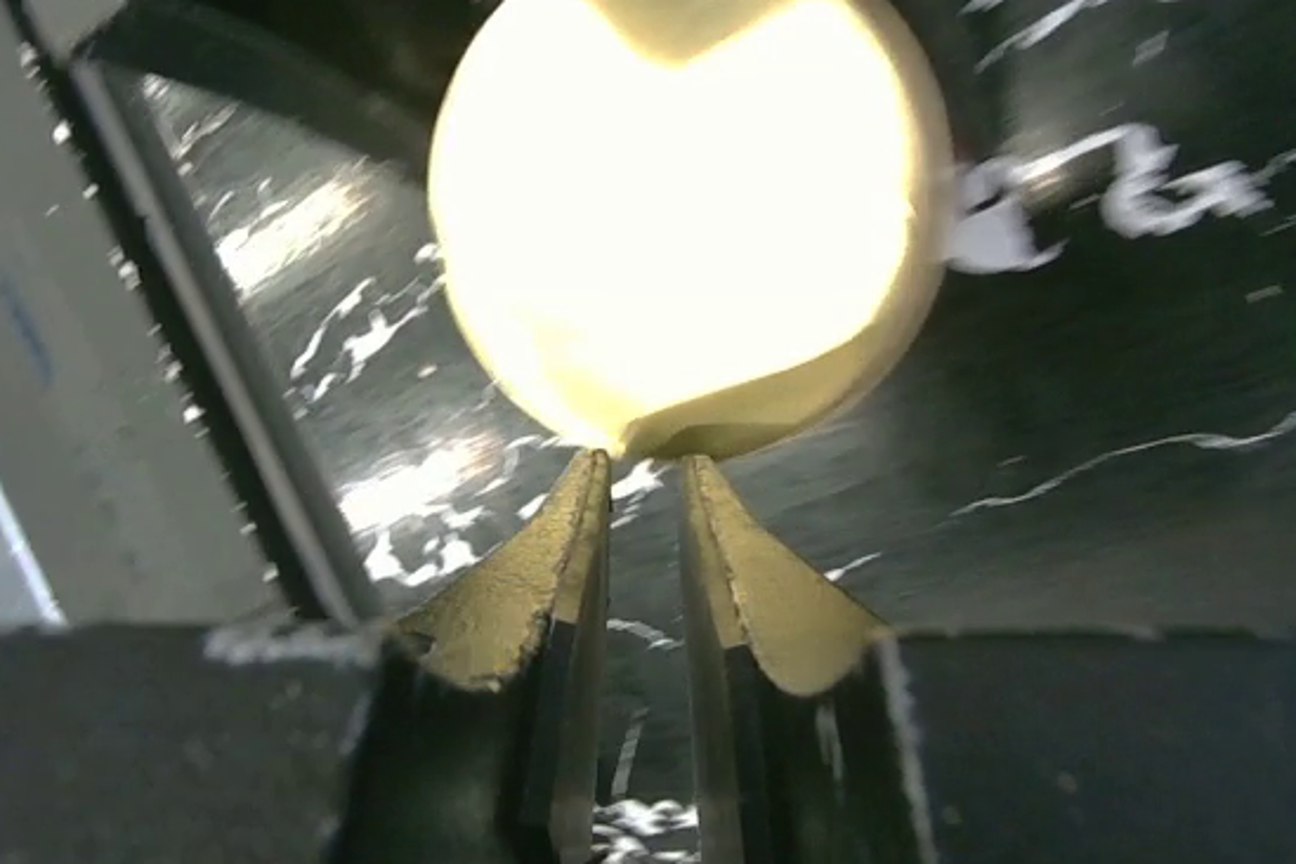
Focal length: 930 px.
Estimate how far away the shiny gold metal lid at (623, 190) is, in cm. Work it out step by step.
Physical size ~ 8.2 cm
Endpoints: (430, 190), (945, 190)
Size in the image = 945 - 430 = 515 px
Distance = focal length * physical size / size in the image = 930 * 8.2 / 515 = 14.8 cm
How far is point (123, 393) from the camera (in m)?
0.308
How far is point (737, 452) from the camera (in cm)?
14.4
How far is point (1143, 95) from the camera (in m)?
0.169
